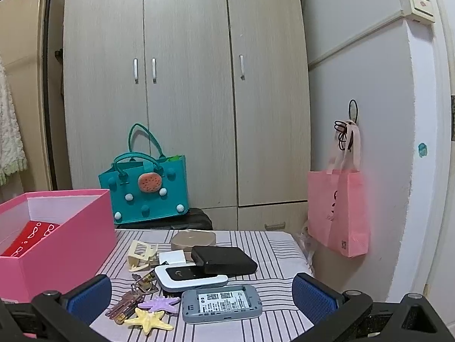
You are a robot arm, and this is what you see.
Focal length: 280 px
- Tell me how long the black case seen at <228, 261> is, end to end.
A. 0.031 meters
B. 0.054 meters
C. 0.095 meters
- C
- How far does the camera sit from the black suitcase seen at <195, 219>?
A. 0.568 meters
B. 3.565 meters
C. 1.932 meters
D. 1.047 meters
- D
- Tell me which of the yellow starfish seen at <148, 321> and the teal felt bag seen at <146, 187> is more distant from the lens.
A. the yellow starfish
B. the teal felt bag
- B
- How far away from the viewer does the black case seen at <228, 261> sit?
A. 1.675 meters
B. 3.389 meters
C. 0.410 meters
D. 0.828 meters
- C
